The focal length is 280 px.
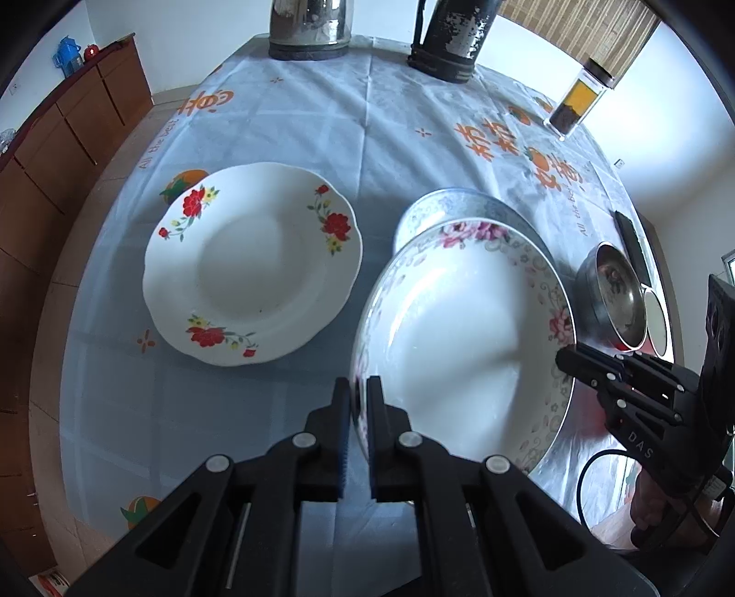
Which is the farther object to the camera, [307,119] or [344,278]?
[307,119]

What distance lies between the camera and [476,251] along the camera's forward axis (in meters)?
0.163

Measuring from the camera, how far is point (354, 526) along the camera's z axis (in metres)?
0.173

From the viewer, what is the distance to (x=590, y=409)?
0.230 m

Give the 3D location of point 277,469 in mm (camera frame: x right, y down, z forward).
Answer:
(-22, 41, 64)

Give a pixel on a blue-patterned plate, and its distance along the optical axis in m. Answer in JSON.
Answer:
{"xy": [459, 204], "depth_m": 0.245}

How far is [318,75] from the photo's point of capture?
0.330 m

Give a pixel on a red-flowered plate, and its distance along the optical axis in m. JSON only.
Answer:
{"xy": [252, 261], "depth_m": 0.220}

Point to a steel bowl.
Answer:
(611, 299)

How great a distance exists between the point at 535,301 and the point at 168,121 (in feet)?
1.643

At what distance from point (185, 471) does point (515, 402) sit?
0.854 ft

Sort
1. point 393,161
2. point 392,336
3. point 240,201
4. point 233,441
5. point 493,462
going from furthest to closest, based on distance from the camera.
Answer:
point 393,161 > point 240,201 > point 233,441 > point 392,336 > point 493,462

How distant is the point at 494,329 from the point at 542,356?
0.053 m

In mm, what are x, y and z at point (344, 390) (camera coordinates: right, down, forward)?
(-6, 31, 110)

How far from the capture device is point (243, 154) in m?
0.259

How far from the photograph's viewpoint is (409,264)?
0.146 m

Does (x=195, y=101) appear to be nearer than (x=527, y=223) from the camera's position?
No

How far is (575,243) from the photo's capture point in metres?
0.299

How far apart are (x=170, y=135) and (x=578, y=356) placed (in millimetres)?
507

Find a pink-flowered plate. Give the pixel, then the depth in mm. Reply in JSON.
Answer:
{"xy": [459, 331], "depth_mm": 168}

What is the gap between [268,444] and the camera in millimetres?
185

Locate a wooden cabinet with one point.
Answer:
(55, 152)
